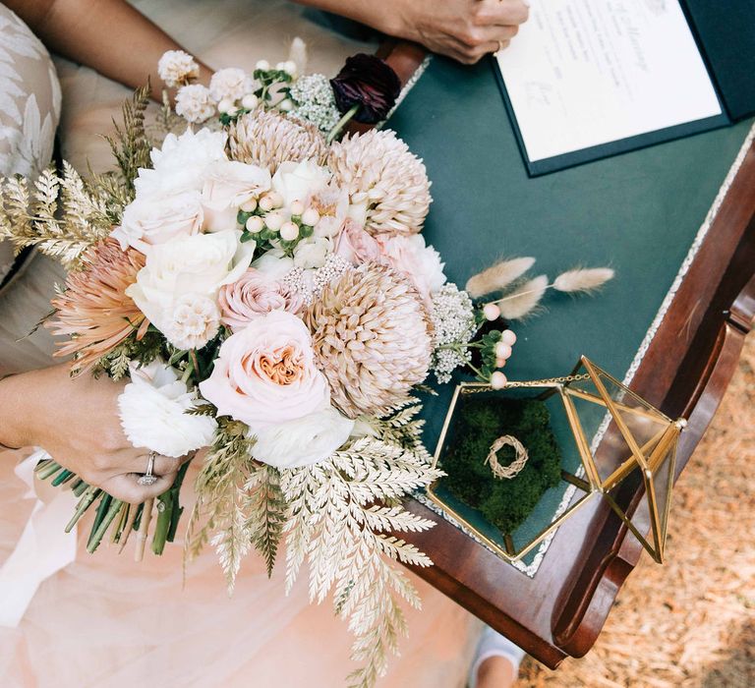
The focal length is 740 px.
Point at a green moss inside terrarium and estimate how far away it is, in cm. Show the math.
Pixel: (476, 450)
Edges: (499, 397), (501, 532)
Size in the image = sqrt((501 - 499)**2 + (532 - 397)**2) = 135 px
True size ~ 10.7 cm
Distance from the camera = focal length * true size / size in the image = 740 * 10.7 / 135 = 58.7 cm
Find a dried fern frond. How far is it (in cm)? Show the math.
Pixel: (221, 502)
Edges: (229, 422), (229, 593)
Size in the image = 593 - 422 = 171 px
True size ~ 11.4 cm
Distance from the camera = focal length * true size / size in the image = 740 * 11.4 / 171 = 49.3 cm
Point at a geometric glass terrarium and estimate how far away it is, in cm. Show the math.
Pixel: (556, 457)
Edges: (440, 467), (674, 447)
Size in the image = sqrt((674 - 440)**2 + (467 - 447)**2) = 235 px
True size ~ 18.6 cm
Distance from the camera = focal length * true size / size in the image = 740 * 18.6 / 235 = 58.6 cm
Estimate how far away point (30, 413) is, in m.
0.578
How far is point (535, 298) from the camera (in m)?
0.611
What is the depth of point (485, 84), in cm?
67.3
